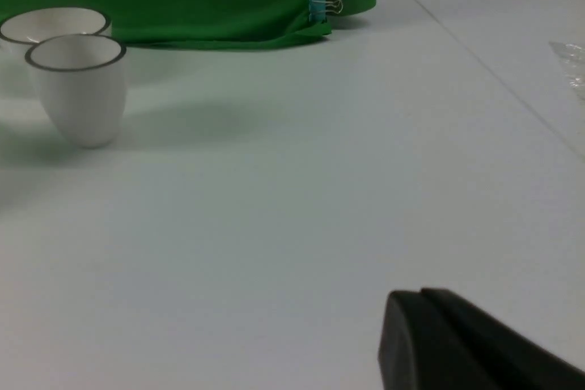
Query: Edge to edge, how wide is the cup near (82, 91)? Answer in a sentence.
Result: It's about 0.069 metres across.
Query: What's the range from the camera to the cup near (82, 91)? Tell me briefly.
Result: Close to 0.389 metres.
